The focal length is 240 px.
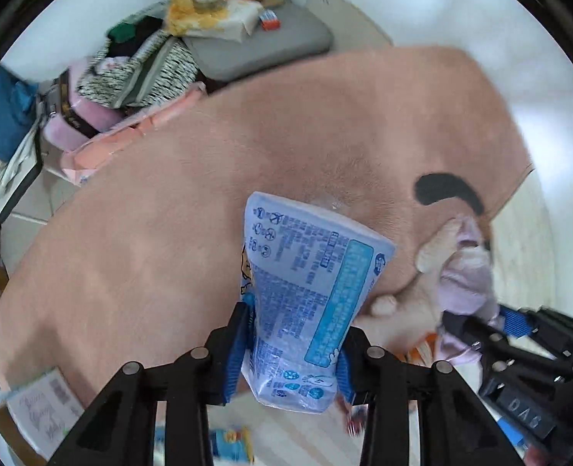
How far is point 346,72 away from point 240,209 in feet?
0.599

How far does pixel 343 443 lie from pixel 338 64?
0.416m

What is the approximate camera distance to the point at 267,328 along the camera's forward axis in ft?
0.286

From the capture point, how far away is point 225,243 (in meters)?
0.178

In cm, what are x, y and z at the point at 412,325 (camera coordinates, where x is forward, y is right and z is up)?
(19.1, 12.3, -8.8)

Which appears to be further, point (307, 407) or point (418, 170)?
point (418, 170)

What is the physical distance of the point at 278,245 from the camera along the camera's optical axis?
87 millimetres

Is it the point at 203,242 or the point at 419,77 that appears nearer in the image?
the point at 203,242

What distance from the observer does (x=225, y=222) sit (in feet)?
0.588

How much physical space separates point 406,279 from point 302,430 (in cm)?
18.4

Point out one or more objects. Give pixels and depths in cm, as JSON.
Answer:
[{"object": "pink plush blanket", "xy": [176, 223], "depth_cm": 17.4}]

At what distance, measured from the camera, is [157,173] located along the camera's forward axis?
0.174m

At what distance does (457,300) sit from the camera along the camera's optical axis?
0.405ft

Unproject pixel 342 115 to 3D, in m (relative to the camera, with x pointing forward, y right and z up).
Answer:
(0.197, 0.052, 0.110)

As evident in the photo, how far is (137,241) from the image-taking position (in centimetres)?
16.9

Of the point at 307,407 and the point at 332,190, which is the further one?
the point at 332,190

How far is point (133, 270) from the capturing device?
0.547 ft

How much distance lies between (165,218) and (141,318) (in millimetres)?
89
